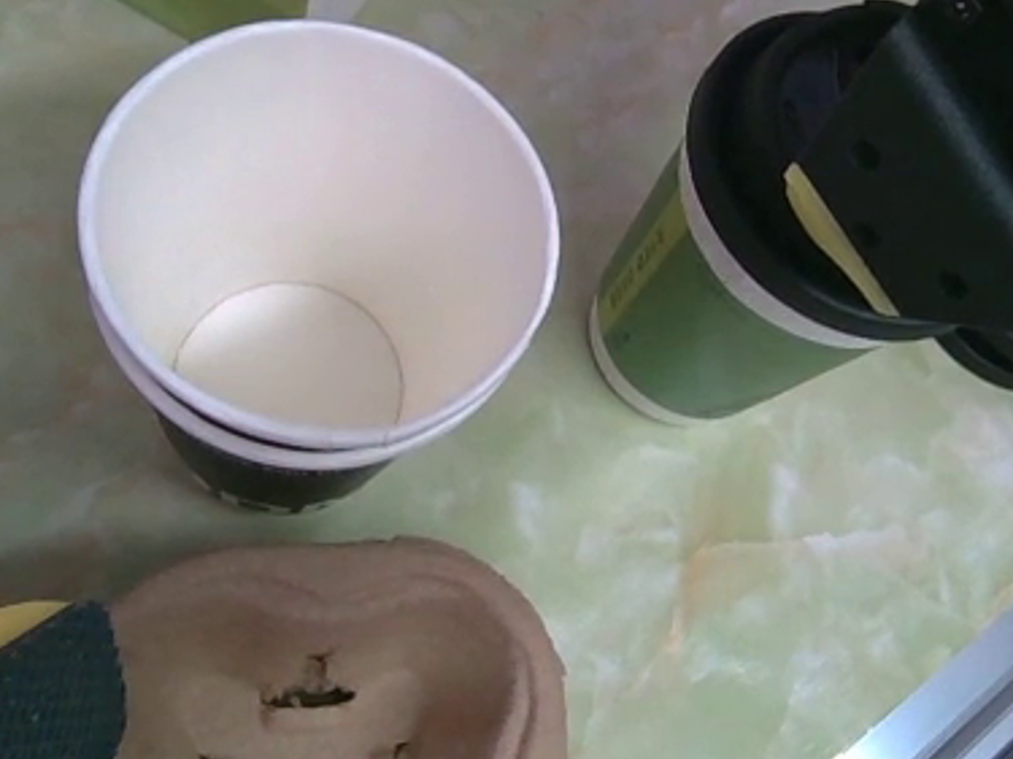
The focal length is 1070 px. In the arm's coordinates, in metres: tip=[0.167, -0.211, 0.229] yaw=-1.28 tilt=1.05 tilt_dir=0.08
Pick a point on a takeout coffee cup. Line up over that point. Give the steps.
Takeout coffee cup: at (320, 222)
Going straight down, the gripper lands at: (352, 744)
Offset right in the image ≈ -0.029 m
Offset up in the image ≈ 0.119 m
Image right, in the arm's axes = (cos(yaw), sin(yaw)) = (cos(-1.28), sin(-1.28)) = (0.287, -0.958)
Image up, in the arm's axes = (-sin(yaw), cos(yaw)) = (0.958, 0.287)
Move = offset right · image right + offset up · image up = -0.029 · (0.287, -0.958) + 0.119 · (0.958, 0.287) = (0.106, 0.062) m
New position = tip + move = (0.167, -0.211) + (0.106, 0.062) = (0.273, -0.149) m
Length of the move = √(0.106² + 0.062²) = 0.123 m
Lined up before moving (within 0.02 m)? 0.123 ≥ 0.02, so no
